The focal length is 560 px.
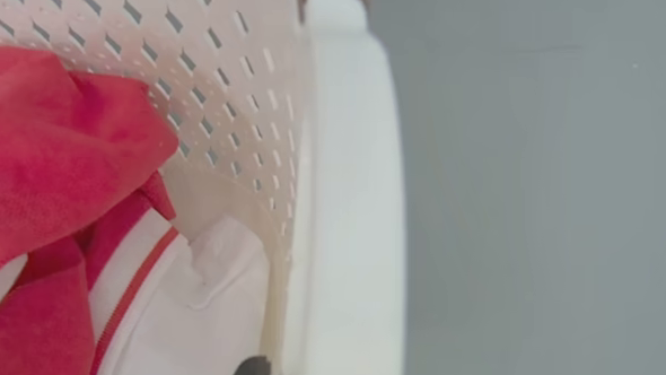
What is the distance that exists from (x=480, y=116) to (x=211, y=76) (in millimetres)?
120

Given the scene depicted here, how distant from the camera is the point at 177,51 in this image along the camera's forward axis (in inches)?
6.58

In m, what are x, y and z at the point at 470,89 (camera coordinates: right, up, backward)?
(0.054, 0.038, -0.246)

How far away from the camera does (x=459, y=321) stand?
0.211 m

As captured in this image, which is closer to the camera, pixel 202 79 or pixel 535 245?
pixel 202 79

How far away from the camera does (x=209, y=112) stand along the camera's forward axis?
174 mm

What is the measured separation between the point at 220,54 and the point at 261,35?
17mm

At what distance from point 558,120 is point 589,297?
0.071 meters

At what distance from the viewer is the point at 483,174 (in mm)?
233

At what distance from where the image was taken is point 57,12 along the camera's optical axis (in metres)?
0.171

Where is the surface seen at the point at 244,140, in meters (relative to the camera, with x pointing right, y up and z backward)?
(-0.027, 0.014, -0.173)

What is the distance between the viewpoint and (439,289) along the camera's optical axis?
216 millimetres

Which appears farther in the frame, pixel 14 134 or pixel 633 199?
pixel 633 199

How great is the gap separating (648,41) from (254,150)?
0.173 m

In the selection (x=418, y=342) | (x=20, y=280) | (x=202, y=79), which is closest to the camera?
(x=20, y=280)

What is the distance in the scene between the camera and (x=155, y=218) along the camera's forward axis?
167mm

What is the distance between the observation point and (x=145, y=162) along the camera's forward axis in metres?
0.164

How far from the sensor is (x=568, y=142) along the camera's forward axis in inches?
9.22

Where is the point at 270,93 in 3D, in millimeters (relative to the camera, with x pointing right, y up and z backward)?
(-17, 24, -155)

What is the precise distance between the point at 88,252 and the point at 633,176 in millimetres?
199

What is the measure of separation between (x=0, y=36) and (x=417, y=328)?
6.75 inches

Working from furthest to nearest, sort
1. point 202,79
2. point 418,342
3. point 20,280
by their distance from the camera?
point 418,342, point 202,79, point 20,280

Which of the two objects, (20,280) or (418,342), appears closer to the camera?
(20,280)
